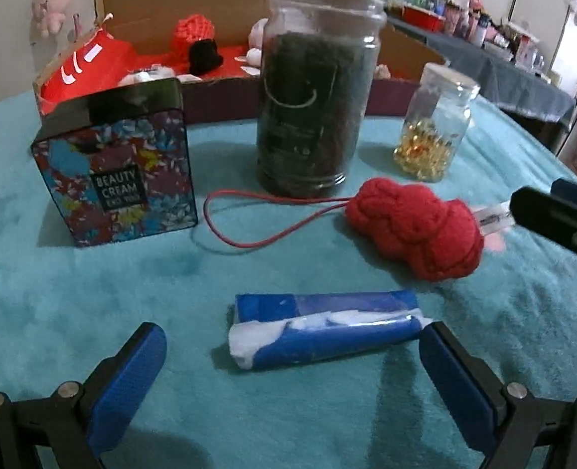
1. For this image, determine the depth of the patterned Beauty Cream box at (118, 169). (in cm)
11.4cm
2. Please report the distance between the lens and the red knitted soft toy at (417, 228). (in cm)
13.4cm
3. Is it more than 9cm from the camera to the point at (307, 224)? (Y/N)
Y
4. Measure how far the patterned Beauty Cream box at (118, 169) and the point at (257, 250) are from each other. (in cm)
7.4cm
5. The red knitted soft toy at (417, 228) from the point at (76, 205), distance, in cm?
15.8cm
